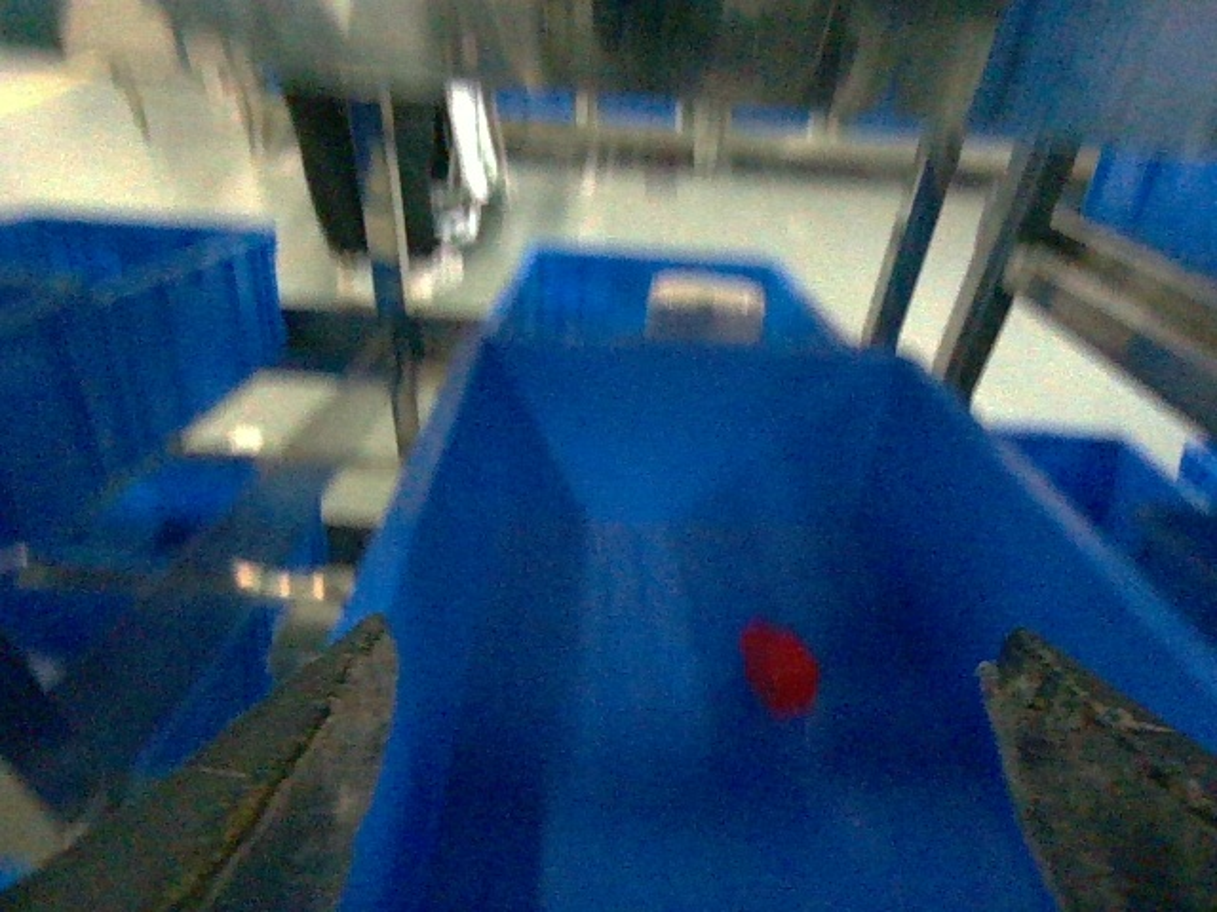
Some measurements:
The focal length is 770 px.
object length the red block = 0.066 meters
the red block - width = 0.046 meters
